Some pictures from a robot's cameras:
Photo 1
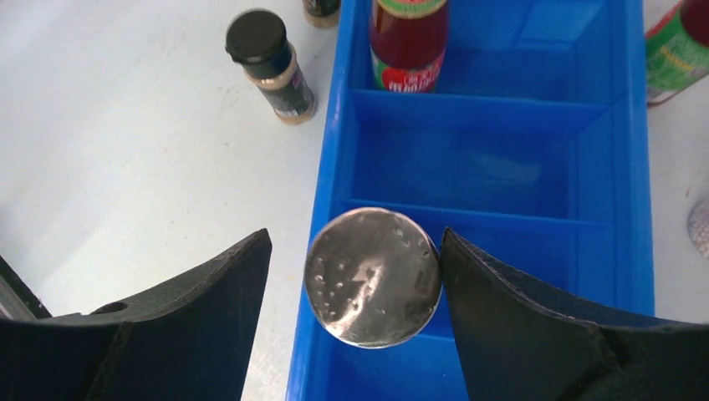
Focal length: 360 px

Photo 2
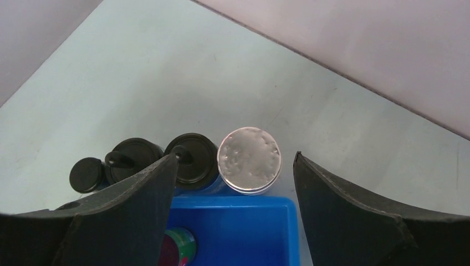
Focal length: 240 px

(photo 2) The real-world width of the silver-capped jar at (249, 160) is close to 57 millimeters.
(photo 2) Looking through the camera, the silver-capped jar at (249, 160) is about 210 millimeters away.
